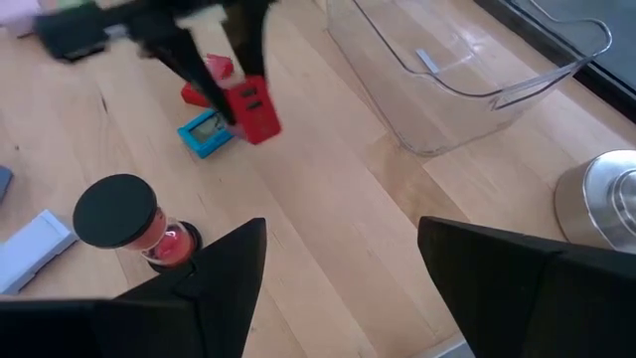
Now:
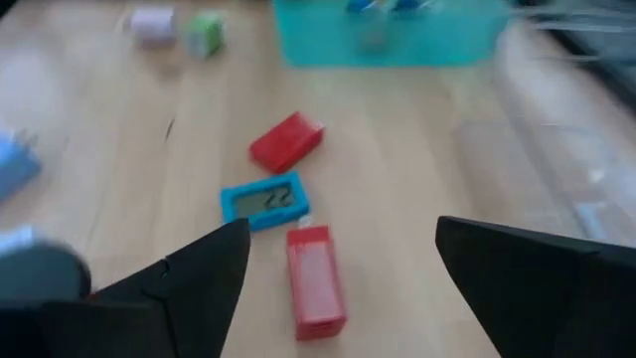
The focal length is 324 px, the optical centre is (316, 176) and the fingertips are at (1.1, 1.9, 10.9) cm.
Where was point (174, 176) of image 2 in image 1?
[133, 136]
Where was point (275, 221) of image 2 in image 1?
[228, 135]
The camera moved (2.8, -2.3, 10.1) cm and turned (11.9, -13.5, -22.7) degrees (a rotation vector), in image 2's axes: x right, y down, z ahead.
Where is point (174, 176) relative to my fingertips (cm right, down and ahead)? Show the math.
In image 1: (133, 136)
Lens distortion: small
Without the rotation = (133, 136) rotated by (-11.9, 13.5, 22.7) degrees = (238, 156)
Shift in x = 238 - 174 = 64 px
Pixels from centre = 238 - 316 = -78 px
Depth = (focal length · move right - pixels from centre · move ahead) / shift = (324 · 2.8 - (-78) · 10.1) / 64 = (907.2 - (-787.8)) / 64 = 1695 / 64 = 26.5 cm
Right of the camera = (x - centre x) · depth / focal length = (174 - 316) · 26.5 / 324 = -11.6 cm
Down from the camera = (y - centre y) · depth / focal length = (176 - 176) · 26.5 / 324 = 0.0 cm
Offset = (right, down, depth) - fingertips = (-11.6, 0.0, 26.5) - (1.1, 1.9, 10.9) = (-12.7, -1.9, 15.6) cm
Would closing now pinch that exact spot? no
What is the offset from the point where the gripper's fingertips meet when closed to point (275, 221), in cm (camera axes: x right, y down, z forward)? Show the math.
In image 1: (228, 135)
Lens distortion: small
Without the rotation = (228, 135) rotated by (-11.9, 13.5, 22.7) degrees = (314, 187)
Shift in x = 314 - 275 = 39 px
Pixels from centre = 314 - 316 = -2 px
Depth = (focal length · move right - pixels from centre · move ahead) / shift = (324 · 2.8 - (-2) · 10.1) / 39 = (907.2 - (-20.2)) / 39 = 927.4 / 39 = 23.8 cm
Right of the camera = (x - centre x) · depth / focal length = (275 - 316) · 23.8 / 324 = -3.0 cm
Down from the camera = (y - centre y) · depth / focal length = (221 - 176) · 23.8 / 324 = 3.3 cm
Offset = (right, down, depth) - fingertips = (-3.0, 3.3, 23.8) - (1.1, 1.9, 10.9) = (-4.1, 1.4, 12.9) cm
Would closing now pinch that exact spot? no
